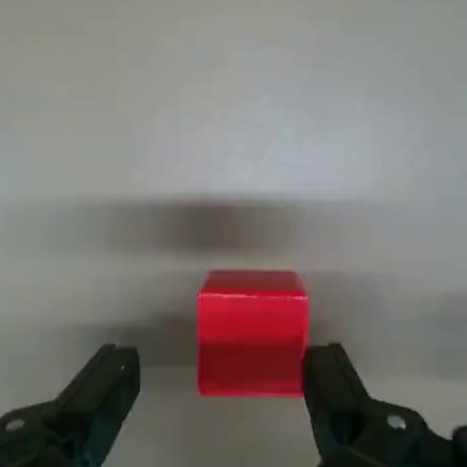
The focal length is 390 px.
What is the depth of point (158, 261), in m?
0.214
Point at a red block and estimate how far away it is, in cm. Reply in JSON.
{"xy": [253, 333], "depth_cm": 16.9}
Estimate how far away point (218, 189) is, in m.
0.211
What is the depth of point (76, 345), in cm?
21.8
